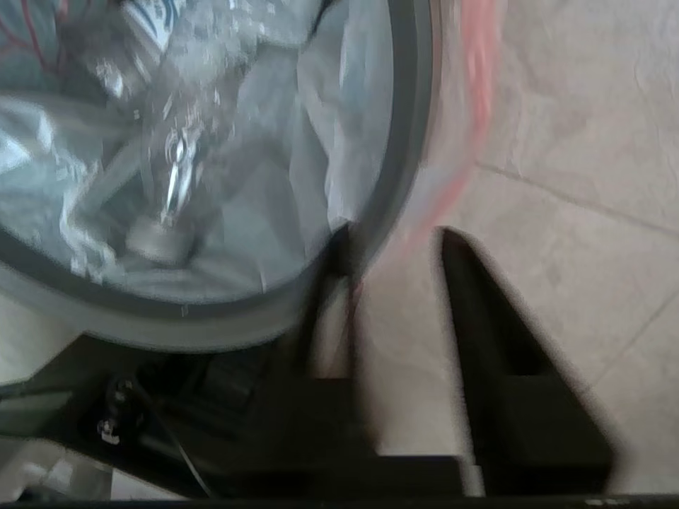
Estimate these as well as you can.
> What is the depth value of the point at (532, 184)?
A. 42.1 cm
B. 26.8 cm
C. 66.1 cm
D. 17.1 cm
A. 42.1 cm
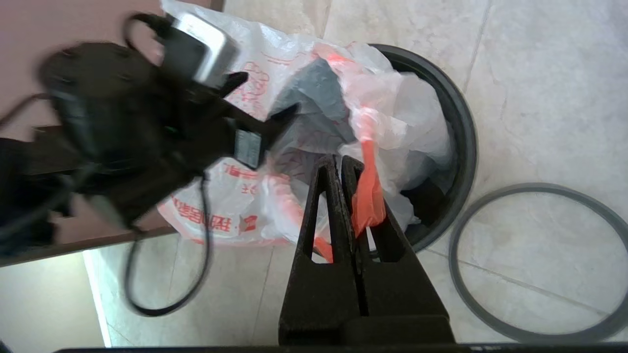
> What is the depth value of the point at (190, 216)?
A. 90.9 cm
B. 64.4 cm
B. 64.4 cm
